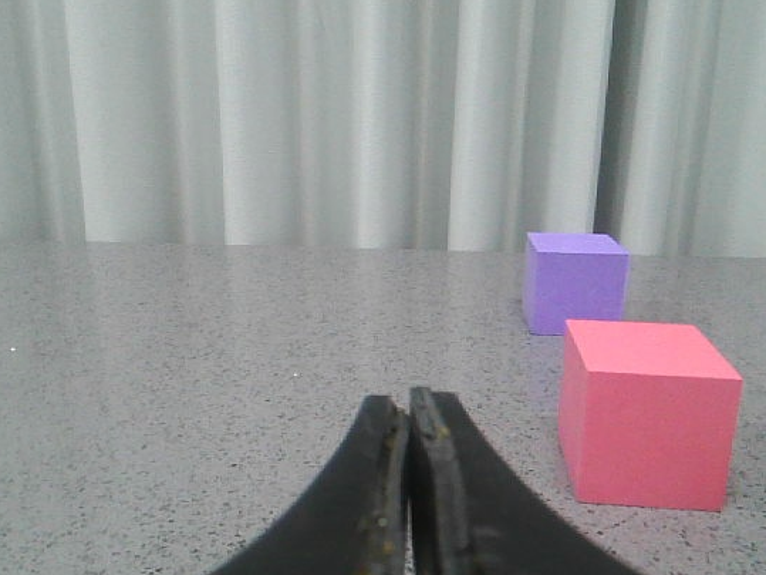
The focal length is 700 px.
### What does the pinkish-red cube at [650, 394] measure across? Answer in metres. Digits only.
0.078

